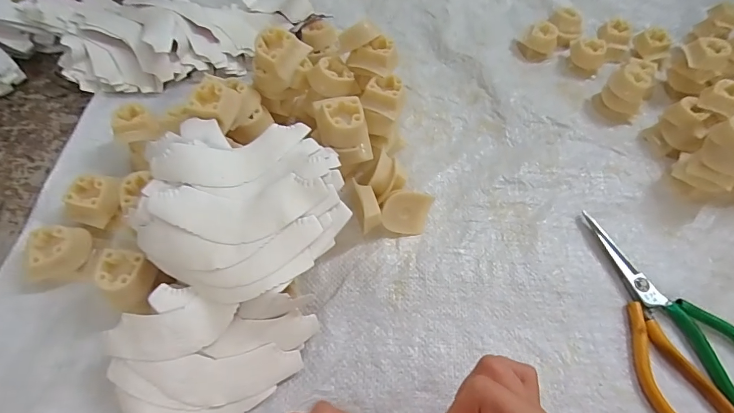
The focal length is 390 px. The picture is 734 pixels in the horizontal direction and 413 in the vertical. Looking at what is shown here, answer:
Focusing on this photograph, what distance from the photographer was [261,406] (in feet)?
0.892

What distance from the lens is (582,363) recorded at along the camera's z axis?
0.992 feet

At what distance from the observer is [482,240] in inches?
13.94

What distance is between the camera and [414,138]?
414 millimetres

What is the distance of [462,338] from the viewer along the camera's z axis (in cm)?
30.9

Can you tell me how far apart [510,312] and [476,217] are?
0.300ft

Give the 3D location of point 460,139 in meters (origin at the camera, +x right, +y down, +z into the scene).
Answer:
(0.102, -0.073, 0.420)

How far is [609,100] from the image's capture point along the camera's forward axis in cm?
43.5

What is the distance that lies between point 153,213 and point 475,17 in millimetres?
465

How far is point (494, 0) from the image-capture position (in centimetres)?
54.2

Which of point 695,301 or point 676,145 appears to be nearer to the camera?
point 695,301

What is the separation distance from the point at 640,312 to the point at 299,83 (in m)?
0.357

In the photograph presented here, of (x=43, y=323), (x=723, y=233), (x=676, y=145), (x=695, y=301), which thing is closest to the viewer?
(x=43, y=323)

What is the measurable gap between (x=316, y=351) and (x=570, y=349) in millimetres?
201

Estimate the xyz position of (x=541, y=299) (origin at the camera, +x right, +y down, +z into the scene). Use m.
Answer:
(0.149, 0.079, 0.329)

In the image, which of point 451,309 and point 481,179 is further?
point 481,179

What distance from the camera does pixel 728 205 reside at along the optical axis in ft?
1.288

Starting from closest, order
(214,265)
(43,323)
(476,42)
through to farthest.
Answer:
(214,265) → (43,323) → (476,42)

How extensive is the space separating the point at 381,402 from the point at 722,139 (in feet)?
1.239

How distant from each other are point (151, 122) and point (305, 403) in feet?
0.887

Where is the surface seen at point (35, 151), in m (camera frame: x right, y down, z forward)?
(-0.326, -0.054, 0.380)

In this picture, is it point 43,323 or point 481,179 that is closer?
point 43,323

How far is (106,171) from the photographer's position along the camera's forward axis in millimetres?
385
